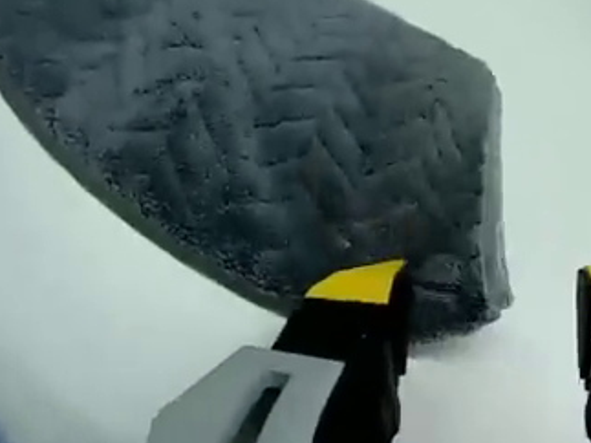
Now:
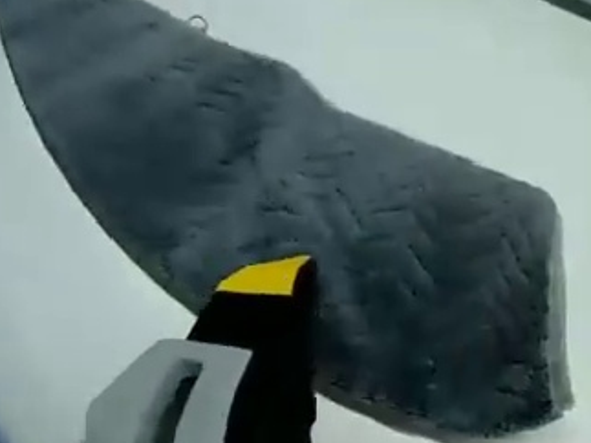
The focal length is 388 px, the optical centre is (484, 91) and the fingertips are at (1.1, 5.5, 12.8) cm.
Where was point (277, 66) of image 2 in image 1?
out of view
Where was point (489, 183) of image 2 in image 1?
[426, 47]
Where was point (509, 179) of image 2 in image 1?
[447, 45]
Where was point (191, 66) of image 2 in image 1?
out of view
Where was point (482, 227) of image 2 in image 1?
[415, 91]
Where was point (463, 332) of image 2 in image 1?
[387, 210]
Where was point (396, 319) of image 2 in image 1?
[309, 187]
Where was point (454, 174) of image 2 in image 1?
[389, 31]
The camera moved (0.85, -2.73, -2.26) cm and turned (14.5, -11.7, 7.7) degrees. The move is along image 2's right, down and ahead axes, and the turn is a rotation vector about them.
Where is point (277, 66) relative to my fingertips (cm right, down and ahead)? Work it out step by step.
Match in image 1: out of view, so can't triangulate
Depth ~ 24.9 cm
Right of the camera ~ -14.8 cm
Down from the camera ~ -1.8 cm
Offset = (right, down, depth) - fingertips = (-14.8, -1.8, 24.9) - (1.1, 5.5, 12.8) = (-15.9, -7.3, 12.1) cm
Is that point where the fingertips would close? no
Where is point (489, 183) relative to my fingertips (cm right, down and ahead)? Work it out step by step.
Match in image 1: (426, 47)
Lens distortion: too large to triangulate
Depth ~ 24.0 cm
Right of the camera = (x - centre x) * depth / focal length = (489 - 484) * 24.0 / 388 = 0.3 cm
Down from the camera = (y - centre y) * depth / focal length = (183 - 91) * 24.0 / 388 = 5.7 cm
Offset = (right, down, depth) - fingertips = (0.3, 5.7, 24.0) - (1.1, 5.5, 12.8) = (-0.8, 0.2, 11.2) cm
Is that point where the fingertips would close? no
